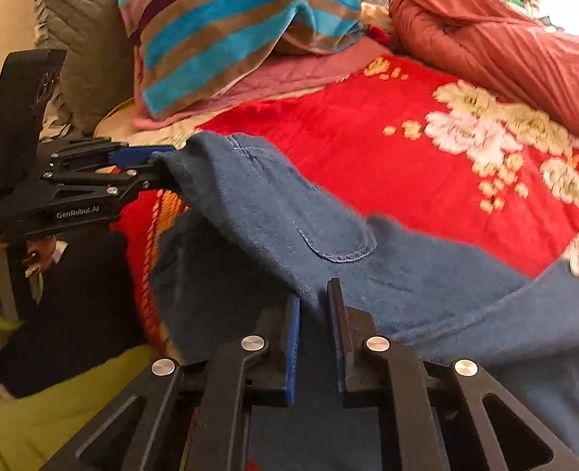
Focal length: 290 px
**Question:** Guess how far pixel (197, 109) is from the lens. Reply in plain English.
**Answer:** Depth: 19.9in.

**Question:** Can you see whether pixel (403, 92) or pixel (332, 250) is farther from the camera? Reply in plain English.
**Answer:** Pixel (403, 92) is more distant.

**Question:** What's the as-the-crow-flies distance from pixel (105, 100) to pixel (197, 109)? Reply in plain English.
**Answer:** Roughly 12.8in.

